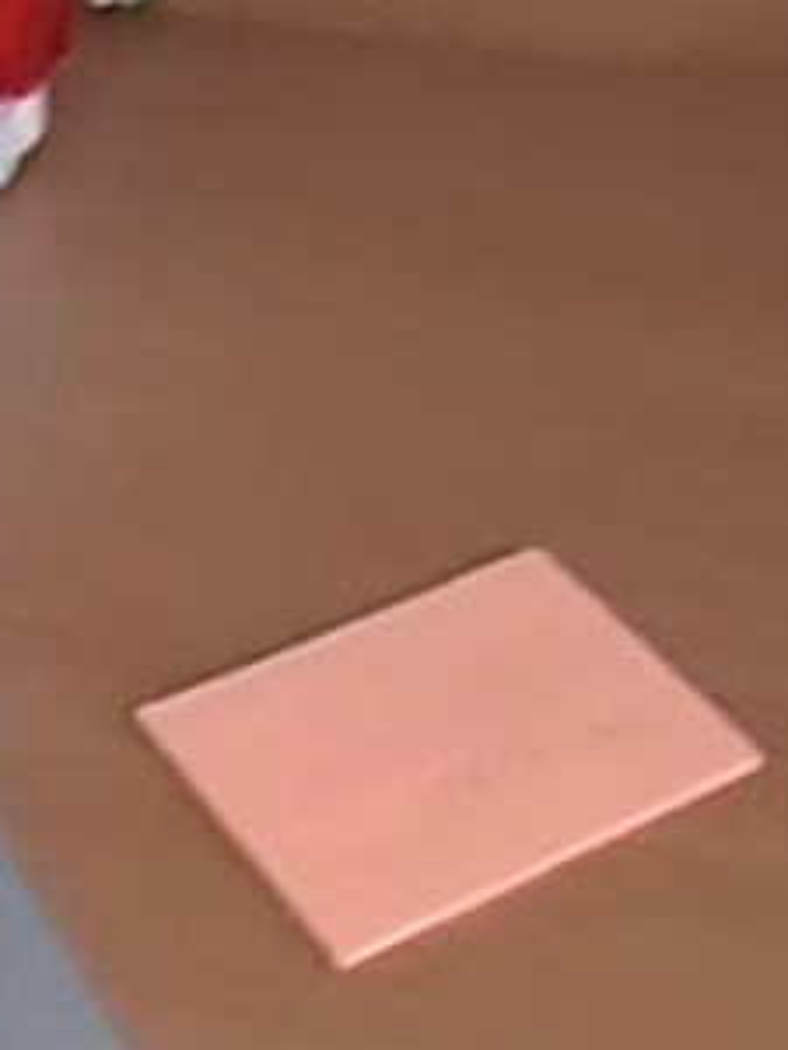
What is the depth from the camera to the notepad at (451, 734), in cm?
47.5
